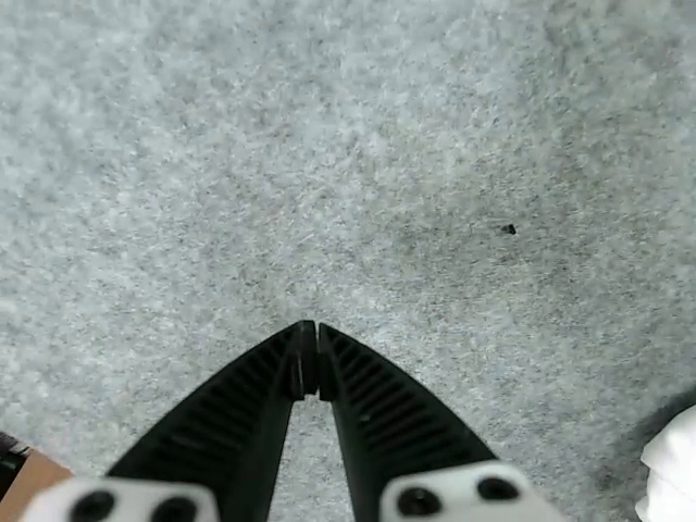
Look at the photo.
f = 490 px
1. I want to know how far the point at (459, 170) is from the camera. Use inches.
Close to 6.0 in.
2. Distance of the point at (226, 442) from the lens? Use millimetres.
It's about 87 mm away.
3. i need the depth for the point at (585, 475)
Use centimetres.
22.9 cm.
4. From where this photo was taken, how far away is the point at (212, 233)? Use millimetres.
Roughly 160 mm from the viewpoint.
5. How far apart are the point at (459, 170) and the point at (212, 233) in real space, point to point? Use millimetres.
Straight line: 81 mm.
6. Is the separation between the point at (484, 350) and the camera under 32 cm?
Yes
